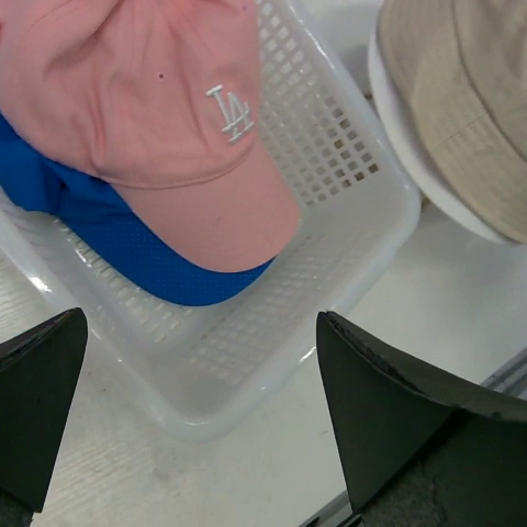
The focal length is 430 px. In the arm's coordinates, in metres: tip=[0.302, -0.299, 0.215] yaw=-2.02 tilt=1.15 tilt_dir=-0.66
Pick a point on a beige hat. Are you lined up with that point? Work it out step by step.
Beige hat: pixel (479, 68)
Going straight down, the gripper lands at: (119, 338)
Error right in the image ~ 0.212 m
Error up in the image ~ 0.183 m
Image right, in the arm's axes = (cos(yaw), sin(yaw)) = (cos(-2.02), sin(-2.02)) = (-0.434, -0.901)
Image up, in the arm's axes = (-sin(yaw), cos(yaw)) = (0.901, -0.434)
Move = error right * image right + error up * image up = 0.212 * (-0.434, -0.901) + 0.183 * (0.901, -0.434) = (0.073, -0.270) m
Target = tip + move = (0.302, -0.299) + (0.073, -0.270) = (0.375, -0.569) m
Length of the move = sqrt(0.073**2 + (-0.270)**2) = 0.280 m
Lined up (within 0.02 m)? 0.280 >= 0.02, so no
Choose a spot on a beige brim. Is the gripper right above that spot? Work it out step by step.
Beige brim: pixel (513, 198)
Going straight down, the gripper lands at: (119, 338)
Error right in the image ~ 0.266 m
Error up in the image ~ 0.106 m
Image right, in the arm's axes = (cos(yaw), sin(yaw)) = (cos(-2.02), sin(-2.02)) = (-0.434, -0.901)
Image up, in the arm's axes = (-sin(yaw), cos(yaw)) = (0.901, -0.434)
Move = error right * image right + error up * image up = 0.266 * (-0.434, -0.901) + 0.106 * (0.901, -0.434) = (-0.020, -0.286) m
Target = tip + move = (0.302, -0.299) + (-0.020, -0.286) = (0.282, -0.585) m
Length of the move = sqrt((-0.020)**2 + (-0.286)**2) = 0.287 m
Lined up (within 0.02 m)? 0.287 >= 0.02, so no
